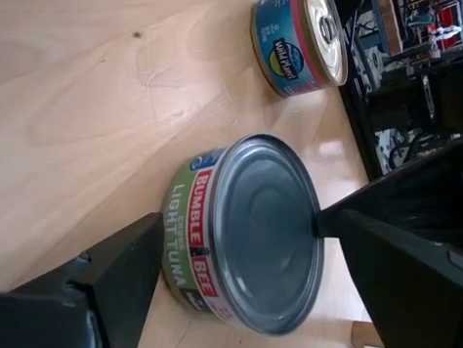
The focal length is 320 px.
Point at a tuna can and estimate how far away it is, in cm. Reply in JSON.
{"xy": [244, 253], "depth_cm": 12.7}
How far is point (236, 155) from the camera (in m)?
0.134
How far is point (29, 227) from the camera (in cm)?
9.4
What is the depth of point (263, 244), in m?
0.139
